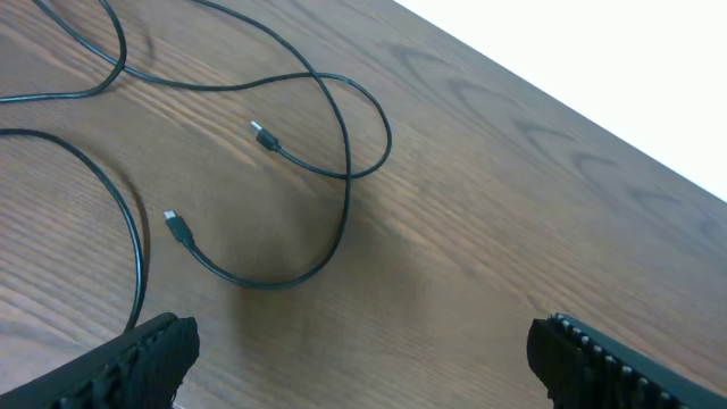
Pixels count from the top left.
**Question:** What is the direct line distance between the surface at (483, 368) and the surface at (414, 256) in centimeters?
**Answer:** approx. 11.9 cm

**Question:** From the camera, how far is the surface at (414, 256) in centimeters?
**Answer:** approx. 35.9 cm

**Question:** the surface at (475, 63) or the surface at (469, 227) nearer to camera
**Answer:** the surface at (469, 227)

**Question:** I'm trying to figure out if the surface at (285, 376) or the surface at (659, 241) is closer to the camera. Which?
**Answer:** the surface at (285, 376)

